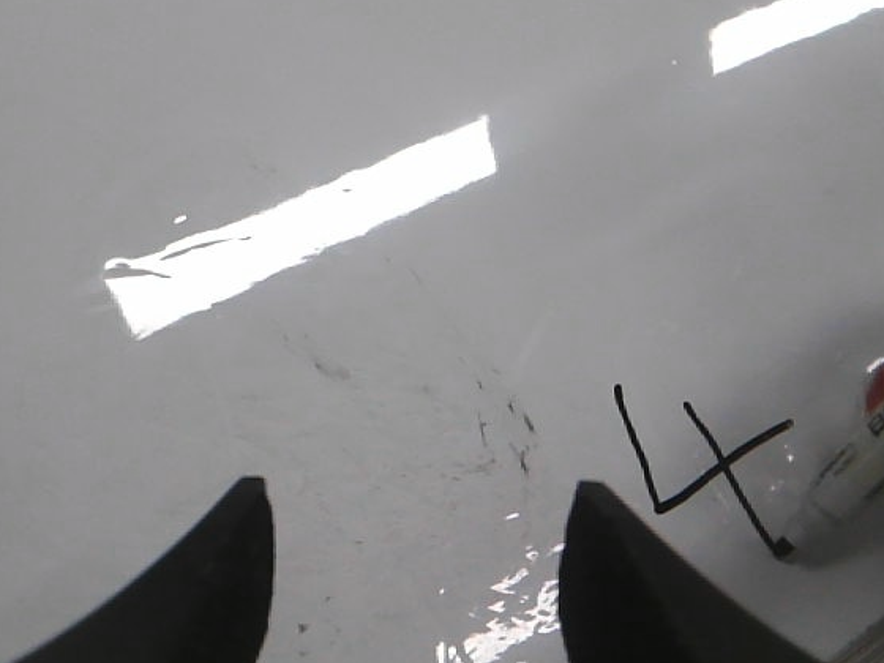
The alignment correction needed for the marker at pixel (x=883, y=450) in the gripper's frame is 13.1 cm right and 4.1 cm down.
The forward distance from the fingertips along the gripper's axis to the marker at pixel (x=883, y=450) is 9.3 cm.
